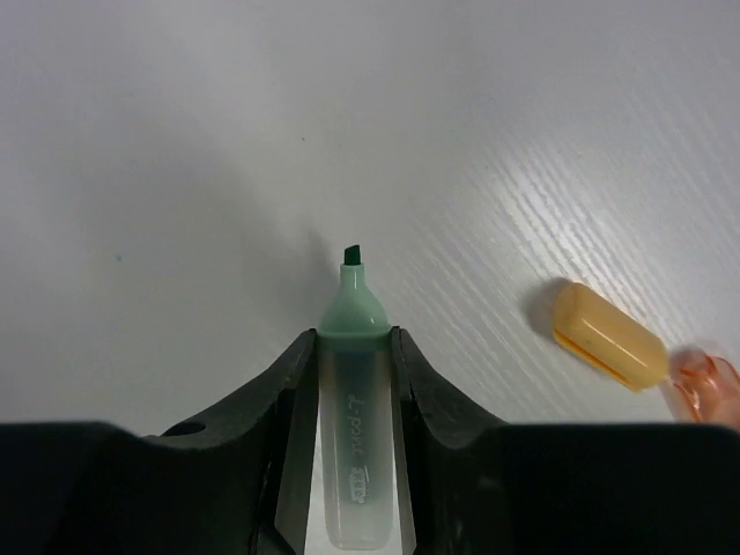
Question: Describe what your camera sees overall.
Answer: Two black gripper fingers hold an uncapped pale green marker with a dark tip, pointing away over a plain light grey surface. To the right is a rounded yellow-orange block, with a shiny, translucent reddish-orange object beside it at the edge of the view.

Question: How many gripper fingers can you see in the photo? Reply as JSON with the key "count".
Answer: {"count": 2}

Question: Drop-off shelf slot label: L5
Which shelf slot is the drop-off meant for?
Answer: The drop-off is meant for slot L5.

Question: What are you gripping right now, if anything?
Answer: An uncapped pale green marker

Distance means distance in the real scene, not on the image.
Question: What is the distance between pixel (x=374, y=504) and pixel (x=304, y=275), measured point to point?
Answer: Around 3.1 inches.

